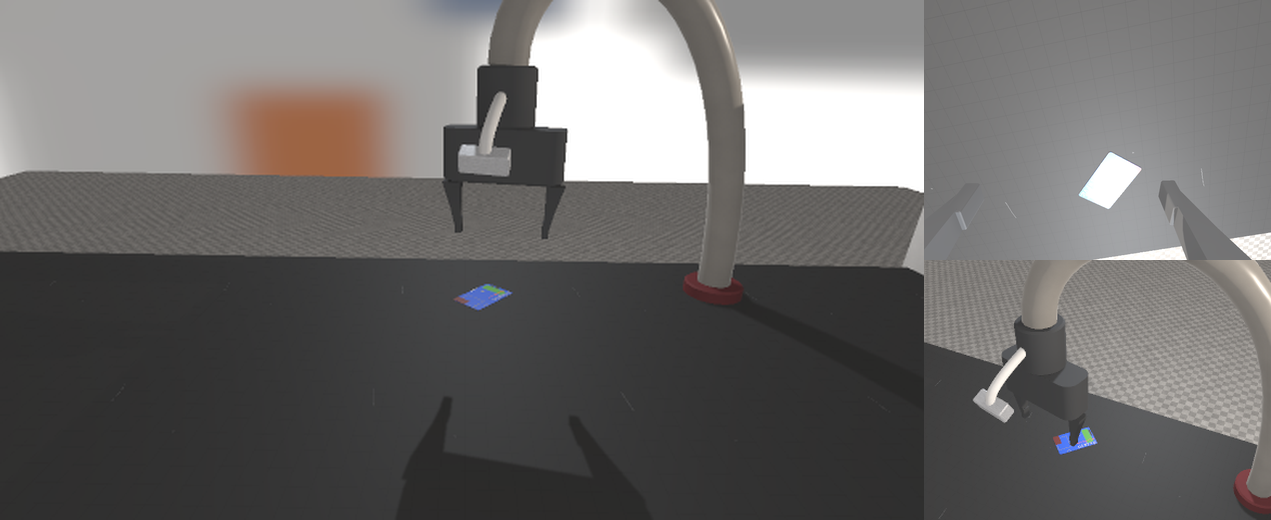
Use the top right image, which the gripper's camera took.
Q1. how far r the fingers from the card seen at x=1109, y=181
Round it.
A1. Approx. 18 cm

